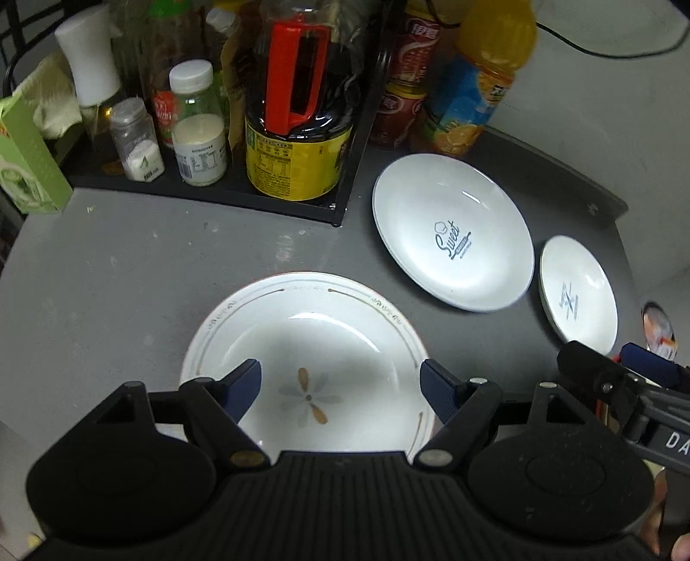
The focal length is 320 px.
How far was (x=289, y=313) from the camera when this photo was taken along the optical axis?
270 mm

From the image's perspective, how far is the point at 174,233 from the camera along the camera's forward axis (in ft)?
0.969

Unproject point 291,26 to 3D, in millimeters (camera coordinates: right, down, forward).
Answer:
(-31, -171, 153)

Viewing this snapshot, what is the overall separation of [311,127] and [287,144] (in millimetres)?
24

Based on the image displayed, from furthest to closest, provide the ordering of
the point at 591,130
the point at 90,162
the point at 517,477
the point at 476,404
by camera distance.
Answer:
1. the point at 591,130
2. the point at 90,162
3. the point at 476,404
4. the point at 517,477

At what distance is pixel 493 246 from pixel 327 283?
0.710ft

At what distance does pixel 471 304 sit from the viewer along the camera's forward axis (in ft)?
0.986

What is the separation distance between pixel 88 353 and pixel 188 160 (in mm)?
212

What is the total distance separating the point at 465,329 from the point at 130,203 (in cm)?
39.1

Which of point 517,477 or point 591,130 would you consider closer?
point 517,477

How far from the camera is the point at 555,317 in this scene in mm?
320

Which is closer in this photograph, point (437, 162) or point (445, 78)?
point (445, 78)

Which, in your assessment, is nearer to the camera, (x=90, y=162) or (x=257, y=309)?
(x=257, y=309)

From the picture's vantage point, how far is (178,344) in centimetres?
25.6

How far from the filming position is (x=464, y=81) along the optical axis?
0.886 feet

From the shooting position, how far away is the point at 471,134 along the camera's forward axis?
33.1 cm

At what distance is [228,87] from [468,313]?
326mm

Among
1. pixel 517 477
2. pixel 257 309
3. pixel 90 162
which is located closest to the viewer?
pixel 517 477

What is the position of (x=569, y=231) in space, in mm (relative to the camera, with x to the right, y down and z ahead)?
(368, -97, 417)

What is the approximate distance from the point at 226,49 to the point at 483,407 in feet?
0.978

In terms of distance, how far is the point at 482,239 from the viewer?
35.7cm

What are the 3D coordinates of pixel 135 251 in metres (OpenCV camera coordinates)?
(-0.209, -0.041, 0.280)

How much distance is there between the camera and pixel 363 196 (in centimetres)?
35.5
